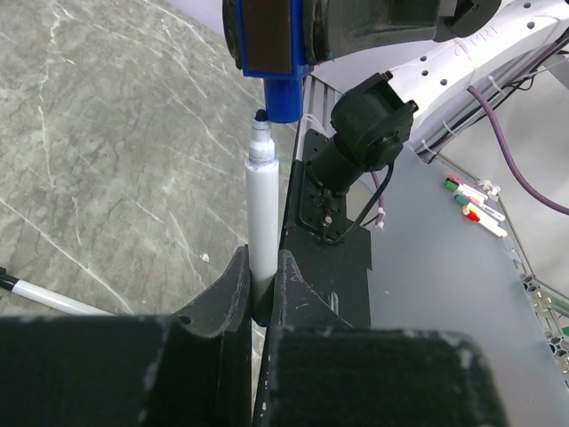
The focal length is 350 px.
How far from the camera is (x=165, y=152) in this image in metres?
0.37

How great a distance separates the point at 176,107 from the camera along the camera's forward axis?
42.0cm

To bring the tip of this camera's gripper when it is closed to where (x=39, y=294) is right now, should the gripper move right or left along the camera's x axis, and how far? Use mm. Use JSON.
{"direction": "left", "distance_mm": 156}

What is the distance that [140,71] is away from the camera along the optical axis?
42.3 centimetres

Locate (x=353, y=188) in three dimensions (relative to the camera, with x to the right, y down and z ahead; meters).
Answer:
(0.104, -0.041, 0.519)

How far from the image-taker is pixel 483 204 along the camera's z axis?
0.74 meters

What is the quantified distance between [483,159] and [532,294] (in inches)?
14.29

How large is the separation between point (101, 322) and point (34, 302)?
0.25 m

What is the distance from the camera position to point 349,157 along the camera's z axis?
41.9 cm

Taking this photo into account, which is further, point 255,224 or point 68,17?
point 68,17

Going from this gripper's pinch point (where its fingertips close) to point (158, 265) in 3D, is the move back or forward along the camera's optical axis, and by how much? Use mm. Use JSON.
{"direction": "forward", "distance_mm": 143}

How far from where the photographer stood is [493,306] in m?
0.54

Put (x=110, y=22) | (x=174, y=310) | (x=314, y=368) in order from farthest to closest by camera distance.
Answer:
(x=110, y=22) → (x=174, y=310) → (x=314, y=368)

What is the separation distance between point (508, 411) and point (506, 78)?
53.0cm

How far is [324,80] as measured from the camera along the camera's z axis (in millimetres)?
685

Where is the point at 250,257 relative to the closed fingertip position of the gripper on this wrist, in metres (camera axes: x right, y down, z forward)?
(-0.004, -0.005, -0.041)

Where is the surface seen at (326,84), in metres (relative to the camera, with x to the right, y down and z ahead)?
(0.087, -0.262, 0.692)

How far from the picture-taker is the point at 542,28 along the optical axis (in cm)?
34.9

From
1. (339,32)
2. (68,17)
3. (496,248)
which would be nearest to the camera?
(339,32)

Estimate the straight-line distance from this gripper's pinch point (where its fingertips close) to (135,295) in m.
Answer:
0.17

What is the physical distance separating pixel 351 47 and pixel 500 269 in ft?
2.25

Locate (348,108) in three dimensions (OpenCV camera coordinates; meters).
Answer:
(0.072, -0.118, 0.384)

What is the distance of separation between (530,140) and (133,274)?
0.92m

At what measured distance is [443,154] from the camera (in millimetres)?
823

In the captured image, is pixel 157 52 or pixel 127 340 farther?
pixel 157 52

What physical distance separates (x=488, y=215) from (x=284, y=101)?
77.9 centimetres

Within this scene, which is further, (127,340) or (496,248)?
(496,248)
